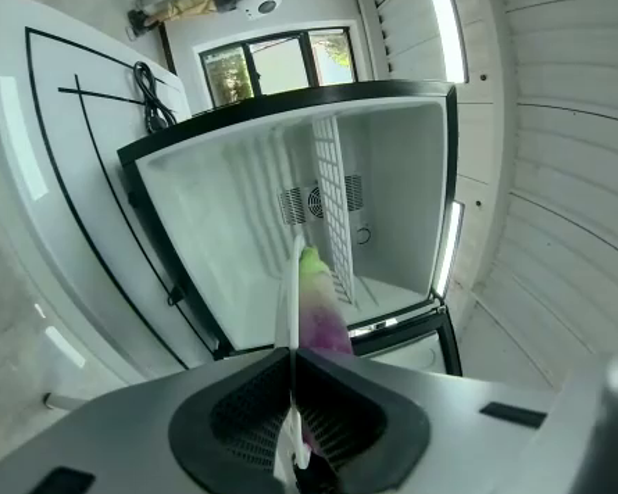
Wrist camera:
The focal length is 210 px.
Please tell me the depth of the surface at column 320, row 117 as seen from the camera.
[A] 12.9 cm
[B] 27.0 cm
B

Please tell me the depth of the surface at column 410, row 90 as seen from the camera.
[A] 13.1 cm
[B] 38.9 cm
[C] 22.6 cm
C

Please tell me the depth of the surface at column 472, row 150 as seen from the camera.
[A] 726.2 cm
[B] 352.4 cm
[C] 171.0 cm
C

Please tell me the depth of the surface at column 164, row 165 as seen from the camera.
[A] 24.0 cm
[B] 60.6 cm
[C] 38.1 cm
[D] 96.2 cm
A

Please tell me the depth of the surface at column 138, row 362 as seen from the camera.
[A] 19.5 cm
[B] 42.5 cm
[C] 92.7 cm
A

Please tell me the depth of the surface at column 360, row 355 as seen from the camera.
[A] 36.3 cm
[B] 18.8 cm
A

